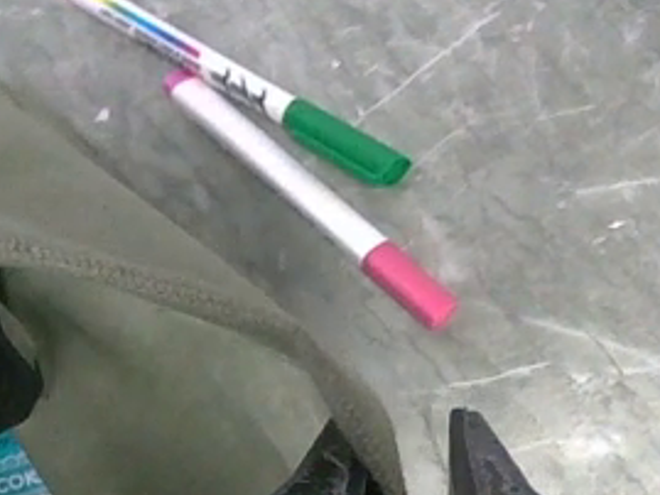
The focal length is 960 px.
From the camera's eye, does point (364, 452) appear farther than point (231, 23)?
No

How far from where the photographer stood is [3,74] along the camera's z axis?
36.4 centimetres

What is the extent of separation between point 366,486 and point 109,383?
197 mm

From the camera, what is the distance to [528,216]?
0.285 m

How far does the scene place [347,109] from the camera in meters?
0.309

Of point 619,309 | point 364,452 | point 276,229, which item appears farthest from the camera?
point 276,229

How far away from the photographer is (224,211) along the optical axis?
0.326 metres

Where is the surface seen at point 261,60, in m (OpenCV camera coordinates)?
(-0.022, -0.061, 0.323)

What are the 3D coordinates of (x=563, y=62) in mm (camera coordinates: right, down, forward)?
(69, -55, 283)

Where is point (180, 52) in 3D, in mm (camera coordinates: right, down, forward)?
(-48, -63, 323)

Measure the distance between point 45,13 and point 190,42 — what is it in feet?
0.220

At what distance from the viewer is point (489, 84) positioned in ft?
0.956

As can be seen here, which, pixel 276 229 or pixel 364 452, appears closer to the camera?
pixel 364 452

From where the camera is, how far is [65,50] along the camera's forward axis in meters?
0.354

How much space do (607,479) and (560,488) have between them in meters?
0.014

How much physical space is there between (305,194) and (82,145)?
8.8 cm

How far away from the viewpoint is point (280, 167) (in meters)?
0.309

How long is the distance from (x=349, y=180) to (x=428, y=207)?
0.027 meters

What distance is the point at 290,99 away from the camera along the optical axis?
1.013 feet

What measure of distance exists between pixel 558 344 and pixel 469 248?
0.040 m

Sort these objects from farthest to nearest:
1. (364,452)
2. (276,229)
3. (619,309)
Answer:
(276,229)
(619,309)
(364,452)

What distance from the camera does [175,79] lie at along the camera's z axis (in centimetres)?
32.6
